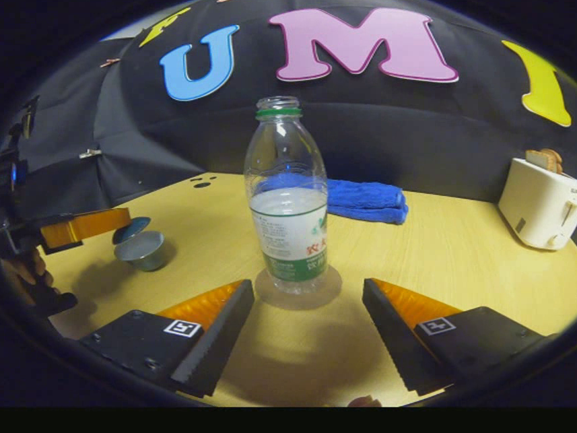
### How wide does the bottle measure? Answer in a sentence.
The width of the bottle is 68 mm.

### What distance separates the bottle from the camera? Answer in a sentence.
The image puts the bottle at a depth of 165 mm.

